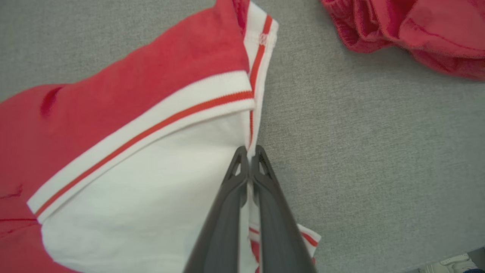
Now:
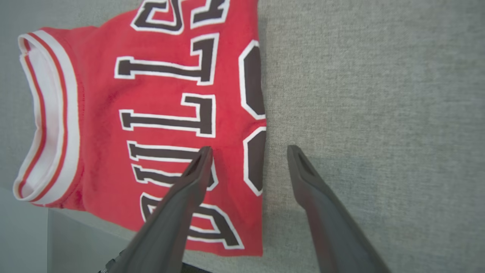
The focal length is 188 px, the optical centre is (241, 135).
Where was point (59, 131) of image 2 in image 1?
out of view
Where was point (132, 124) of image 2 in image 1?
out of view
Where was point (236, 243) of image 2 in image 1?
out of view
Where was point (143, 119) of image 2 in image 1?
out of view
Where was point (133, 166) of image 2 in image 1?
out of view
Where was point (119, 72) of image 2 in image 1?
out of view
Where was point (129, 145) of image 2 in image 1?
out of view
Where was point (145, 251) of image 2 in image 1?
on the gripper
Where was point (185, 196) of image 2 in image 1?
on the gripper
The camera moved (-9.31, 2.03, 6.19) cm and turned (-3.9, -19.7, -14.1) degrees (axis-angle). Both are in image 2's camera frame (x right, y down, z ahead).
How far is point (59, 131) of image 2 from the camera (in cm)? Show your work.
Match in image 1: out of view, so can't triangulate
Depth ≈ 13.8 cm
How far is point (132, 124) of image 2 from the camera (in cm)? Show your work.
Match in image 1: out of view, so can't triangulate
Depth ≈ 12.5 cm
